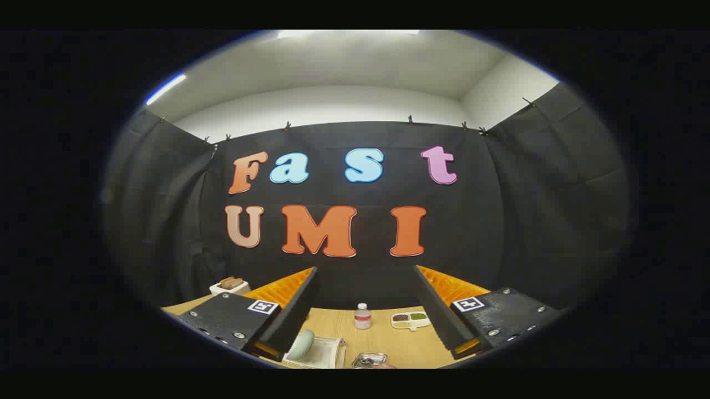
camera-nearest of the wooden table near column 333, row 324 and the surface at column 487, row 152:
the wooden table near column 333, row 324
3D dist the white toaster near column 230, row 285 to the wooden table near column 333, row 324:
22.2 inches
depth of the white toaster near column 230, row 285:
26.3 inches
